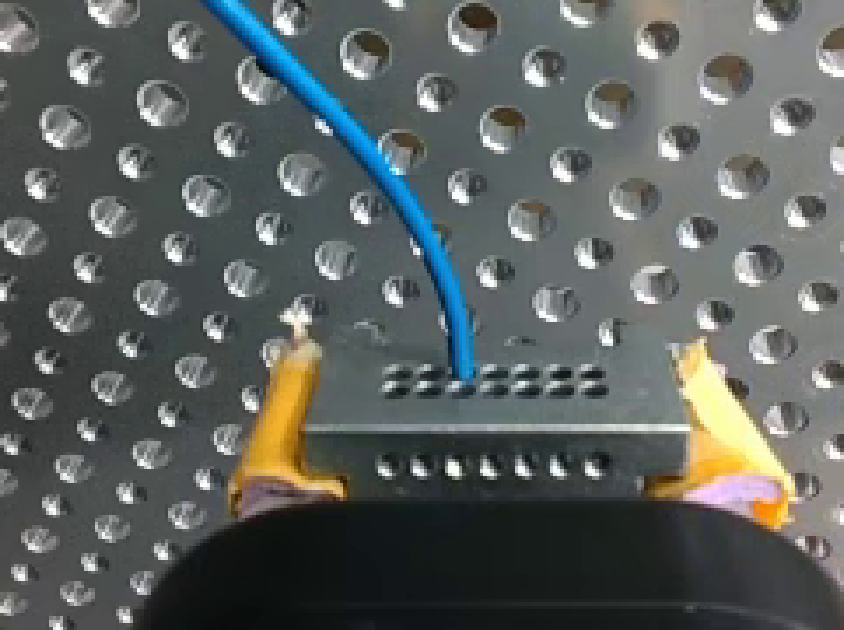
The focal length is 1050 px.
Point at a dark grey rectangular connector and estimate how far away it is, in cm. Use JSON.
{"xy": [562, 428], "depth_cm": 12.0}
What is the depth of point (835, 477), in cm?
23.4
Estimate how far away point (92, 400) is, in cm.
23.6
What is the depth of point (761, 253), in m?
0.209
